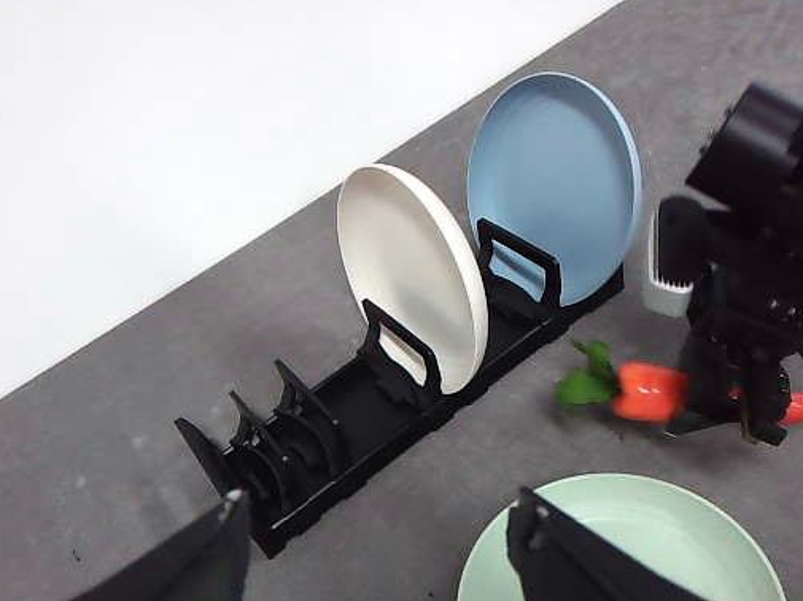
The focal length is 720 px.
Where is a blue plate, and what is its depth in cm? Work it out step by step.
Position in the image: (552, 175)
Edge pixels: (516, 234), (616, 110)
Size in pixels = √((616 − 516)² + (234 − 110)²) = 159 px
True size ≈ 14.4 cm
Depth = focal length × true size / size in pixels = 720 × 14.4 / 159 = 65.2 cm
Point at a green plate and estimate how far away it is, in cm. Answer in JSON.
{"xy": [654, 519], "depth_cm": 50.9}
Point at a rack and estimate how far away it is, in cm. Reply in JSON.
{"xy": [329, 434], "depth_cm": 63.1}
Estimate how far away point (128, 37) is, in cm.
71.8
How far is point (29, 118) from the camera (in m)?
0.706
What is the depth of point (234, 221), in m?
0.893
